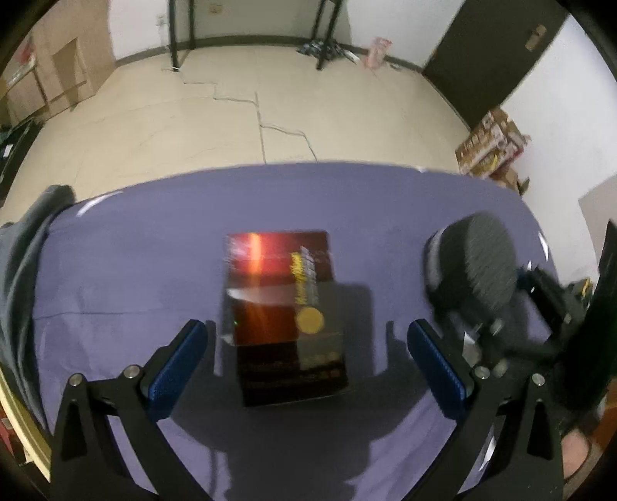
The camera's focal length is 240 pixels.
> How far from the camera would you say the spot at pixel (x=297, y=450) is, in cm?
The spot at pixel (x=297, y=450) sits about 10.7 cm away.
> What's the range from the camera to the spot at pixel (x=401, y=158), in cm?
About 90.3 cm.
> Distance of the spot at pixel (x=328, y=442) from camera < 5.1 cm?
no
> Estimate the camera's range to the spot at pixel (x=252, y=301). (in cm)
About 10.8 cm from the camera.
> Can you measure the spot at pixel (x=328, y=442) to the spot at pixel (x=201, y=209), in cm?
Approximately 16.9 cm.
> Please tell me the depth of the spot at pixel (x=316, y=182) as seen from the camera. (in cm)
Estimated at 16.9 cm.
